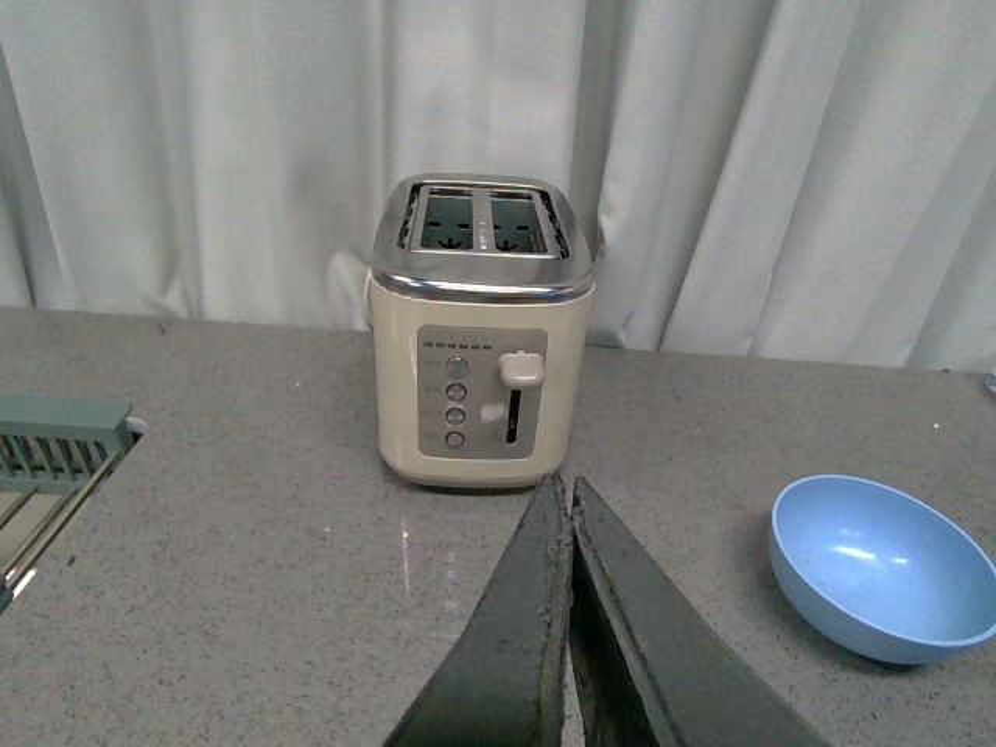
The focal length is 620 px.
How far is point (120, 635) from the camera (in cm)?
37.0
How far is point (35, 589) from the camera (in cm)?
39.4
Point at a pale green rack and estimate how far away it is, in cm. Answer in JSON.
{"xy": [64, 444], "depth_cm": 55.2}
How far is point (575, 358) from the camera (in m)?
0.431
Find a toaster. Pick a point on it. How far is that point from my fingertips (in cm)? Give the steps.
Where the fingertips would meet: pixel (560, 495), depth ≈ 10.2 cm
Toaster: pixel (483, 273), depth ≈ 39.7 cm
Ahead = object depth − fingertip depth = 39.7 − 10.2 = 29.5 cm
Right of the fingertips ≈ -2.0 cm
Down from the fingertips ≈ -8.8 cm
Total distance = √(ahead² + right² + down²) = √(29.5² + (-2.0)² + (-8.8)²) = 30.8 cm
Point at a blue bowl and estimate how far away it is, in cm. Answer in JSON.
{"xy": [883, 575], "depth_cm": 43.5}
